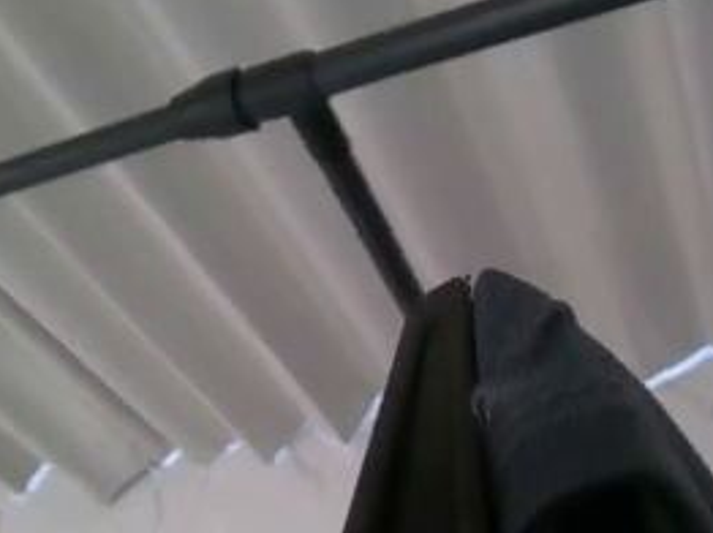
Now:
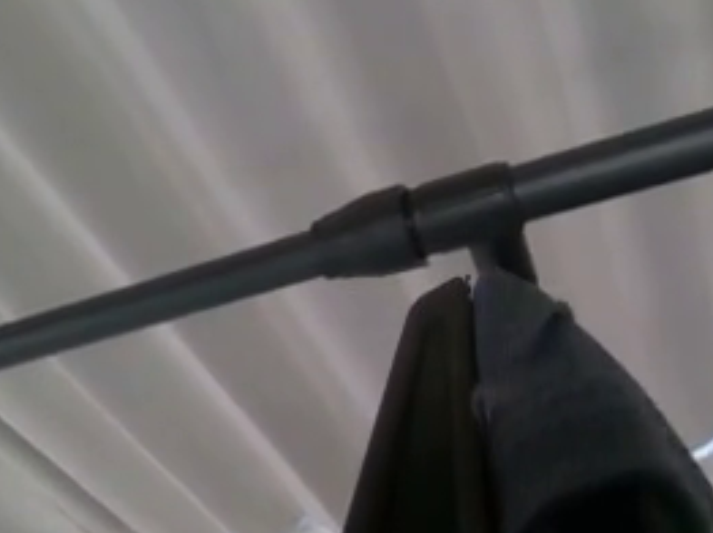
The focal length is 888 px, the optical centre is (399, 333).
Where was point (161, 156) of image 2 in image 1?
[162, 78]
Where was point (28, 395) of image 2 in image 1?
[54, 295]
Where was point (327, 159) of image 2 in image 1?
hidden
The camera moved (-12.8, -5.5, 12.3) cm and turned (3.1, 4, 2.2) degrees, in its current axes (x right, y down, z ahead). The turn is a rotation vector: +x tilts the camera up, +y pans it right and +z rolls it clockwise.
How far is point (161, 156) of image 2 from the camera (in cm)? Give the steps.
In image 1: (162, 78)
Lens distortion: small
Corrected for the turn = (162, 78) rotated by (-3.1, -4, -2.2) degrees = (89, 135)
Shift in x = 89 - 161 = -72 px
Pixels from centre = 89 - 399 = -310 px
Depth = (focal length * move right - pixels from centre * move ahead) / shift = (888 * (-12.8) - (-310) * 12.3) / (-72) = (-11366.4 - (-3813)) / (-72) = -7553.4 / (-72) = 104.9 cm
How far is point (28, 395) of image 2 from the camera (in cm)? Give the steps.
In image 1: (54, 295)
Lens distortion: small
Corrected for the turn = (54, 295) rotated by (-3.1, -4, -2.2) degrees = (-20, 358)
Shift in x = -20 - 28 = -48 px
Pixels from centre = -20 - 399 = -419 px
Depth = (focal length * move right - pixels from centre * move ahead) / shift = (888 * (-12.8) - (-419) * 12.3) / (-48) = (-11366.4 - (-5153.7)) / (-48) = -6212.7 / (-48) = 129.4 cm
